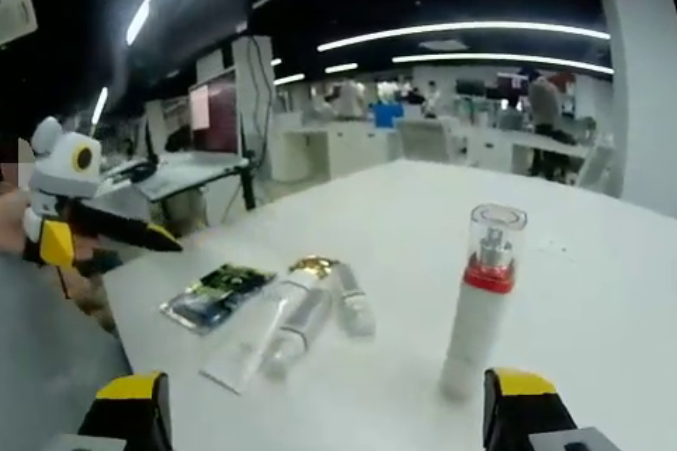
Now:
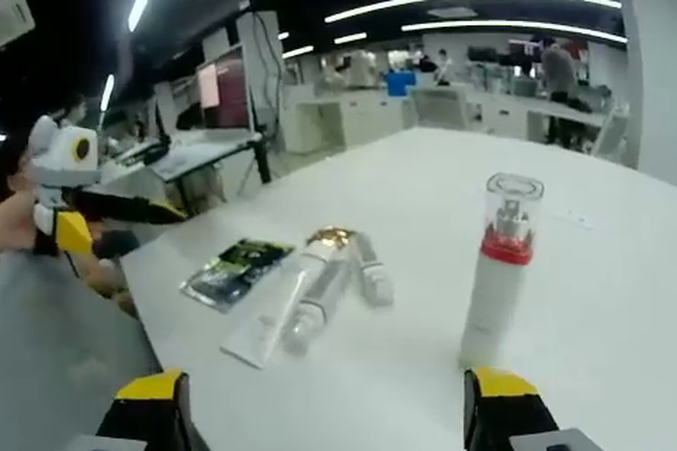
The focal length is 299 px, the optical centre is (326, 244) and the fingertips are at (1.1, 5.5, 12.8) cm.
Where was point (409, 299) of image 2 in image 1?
[390, 330]
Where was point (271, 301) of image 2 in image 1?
[252, 327]
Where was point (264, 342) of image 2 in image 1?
[244, 367]
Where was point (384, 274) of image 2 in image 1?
[365, 304]
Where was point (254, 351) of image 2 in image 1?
[233, 376]
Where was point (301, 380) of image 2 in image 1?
[279, 406]
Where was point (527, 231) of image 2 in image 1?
[510, 259]
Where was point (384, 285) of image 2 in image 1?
[365, 315]
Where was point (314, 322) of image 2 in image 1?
[294, 349]
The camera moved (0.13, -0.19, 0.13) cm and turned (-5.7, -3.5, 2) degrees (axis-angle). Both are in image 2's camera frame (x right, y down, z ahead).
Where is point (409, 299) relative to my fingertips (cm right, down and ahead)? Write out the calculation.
Match in image 1: (390, 330)
Lens distortion: small
With the camera's turn undone = (390, 330) rotated by (5.7, 3.5, -2) degrees = (410, 297)
Parallax in y = 297 − 299 = -2 px, too small to triangulate
Estimated depth ≈ 32.8 cm
Right of the camera ≈ 9.5 cm
Down from the camera ≈ 6.4 cm
Offset = (right, down, depth) − fingertips = (9.5, 6.4, 32.8) − (1.1, 5.5, 12.8) = (8.4, 0.9, 20.0) cm
Between the fingers? no
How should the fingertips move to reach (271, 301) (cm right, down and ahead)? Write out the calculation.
Match in image 1: (252, 327)
Lens distortion: small
With the camera's turn undone = (252, 327) rotated by (5.7, 3.5, -2) degrees = (275, 297)
Parallax in x = 275 − 271 = 4 px, too small to triangulate
Estimated depth ≈ 33.4 cm
Right of the camera ≈ -6.3 cm
Down from the camera ≈ 6.5 cm
Offset = (right, down, depth) − fingertips = (-6.3, 6.5, 33.4) − (1.1, 5.5, 12.8) = (-7.4, 1.0, 20.6) cm
Between the fingers? no
